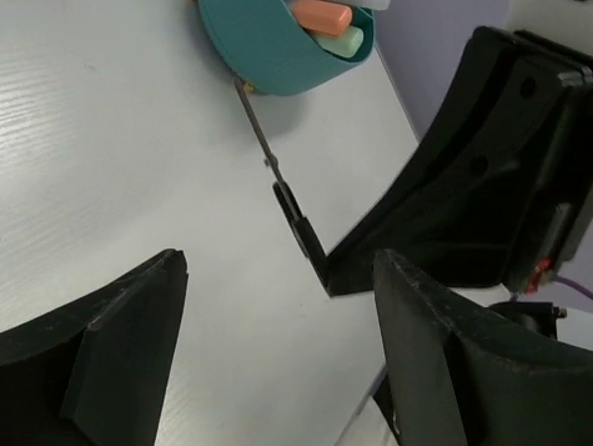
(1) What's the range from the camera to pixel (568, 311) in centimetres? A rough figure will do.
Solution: Around 44 cm
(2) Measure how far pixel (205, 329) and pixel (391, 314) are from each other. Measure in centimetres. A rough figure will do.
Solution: Around 24 cm
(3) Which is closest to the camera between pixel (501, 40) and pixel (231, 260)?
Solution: Pixel (501, 40)
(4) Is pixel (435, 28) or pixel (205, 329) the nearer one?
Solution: Pixel (205, 329)
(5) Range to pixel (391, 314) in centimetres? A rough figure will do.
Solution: Around 12 cm
